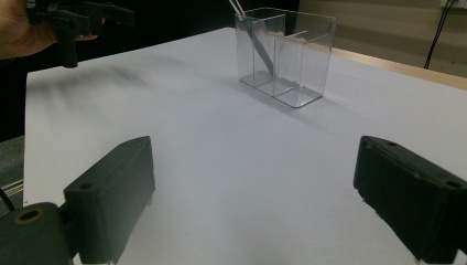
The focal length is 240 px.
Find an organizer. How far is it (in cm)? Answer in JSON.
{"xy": [284, 38], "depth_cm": 27.2}
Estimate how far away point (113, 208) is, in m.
0.065
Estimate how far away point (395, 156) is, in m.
0.074
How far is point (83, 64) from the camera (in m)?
0.501
